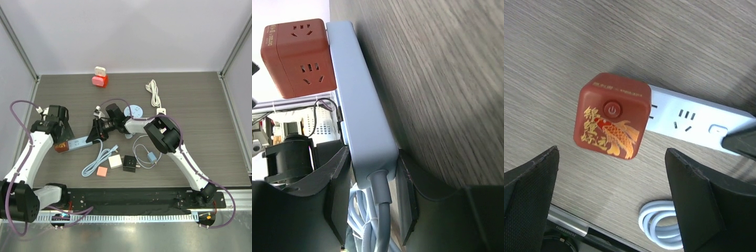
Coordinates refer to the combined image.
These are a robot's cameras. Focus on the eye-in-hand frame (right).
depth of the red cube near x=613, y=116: 15.9 cm
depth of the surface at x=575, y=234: 31.3 cm
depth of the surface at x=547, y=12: 21.9 cm
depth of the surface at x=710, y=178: 9.1 cm
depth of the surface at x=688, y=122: 21.6 cm
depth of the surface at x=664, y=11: 21.6 cm
